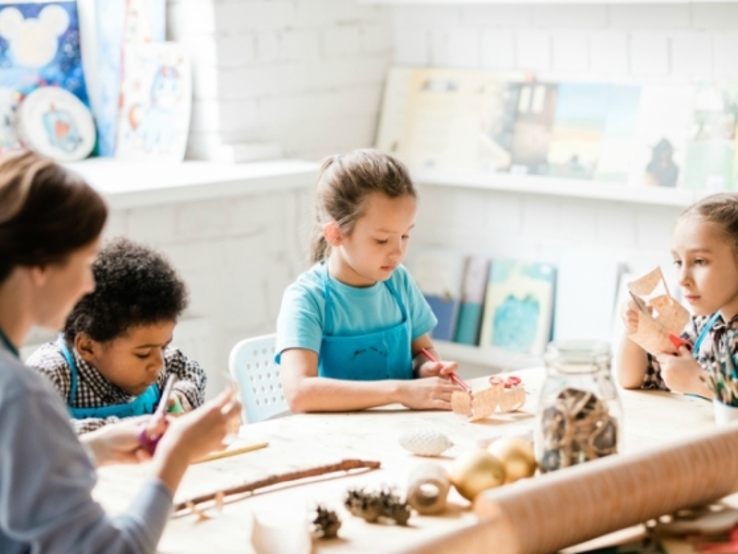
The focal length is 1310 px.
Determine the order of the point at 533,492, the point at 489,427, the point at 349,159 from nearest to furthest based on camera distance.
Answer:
1. the point at 533,492
2. the point at 489,427
3. the point at 349,159

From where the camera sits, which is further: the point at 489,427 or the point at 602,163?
the point at 602,163

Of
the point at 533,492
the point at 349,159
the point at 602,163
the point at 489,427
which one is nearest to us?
the point at 533,492

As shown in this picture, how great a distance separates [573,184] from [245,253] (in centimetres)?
102

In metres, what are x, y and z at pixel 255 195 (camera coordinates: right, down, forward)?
(-0.35, -0.25, 4.05)

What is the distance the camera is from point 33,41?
417 centimetres

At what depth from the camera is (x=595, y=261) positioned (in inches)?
157

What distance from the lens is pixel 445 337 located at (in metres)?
4.35

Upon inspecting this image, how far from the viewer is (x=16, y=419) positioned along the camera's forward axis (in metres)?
1.49

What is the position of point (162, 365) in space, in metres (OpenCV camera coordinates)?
(-0.37, 0.16, 2.34)

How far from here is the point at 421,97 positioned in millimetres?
4378

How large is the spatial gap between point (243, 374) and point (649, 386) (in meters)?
0.87

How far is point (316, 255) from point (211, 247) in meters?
1.20

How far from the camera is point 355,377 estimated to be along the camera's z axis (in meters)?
2.68

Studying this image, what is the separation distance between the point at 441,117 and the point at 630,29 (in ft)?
2.32

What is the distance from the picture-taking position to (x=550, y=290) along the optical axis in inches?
162

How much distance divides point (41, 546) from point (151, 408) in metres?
0.87

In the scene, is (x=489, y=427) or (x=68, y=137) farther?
(x=68, y=137)

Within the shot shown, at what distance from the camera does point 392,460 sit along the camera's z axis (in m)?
2.06

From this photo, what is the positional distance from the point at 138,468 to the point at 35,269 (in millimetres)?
599

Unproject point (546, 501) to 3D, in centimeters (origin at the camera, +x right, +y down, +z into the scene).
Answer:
(22, 27, 158)

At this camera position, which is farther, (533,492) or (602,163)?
(602,163)

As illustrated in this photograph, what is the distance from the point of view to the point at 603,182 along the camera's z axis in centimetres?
385
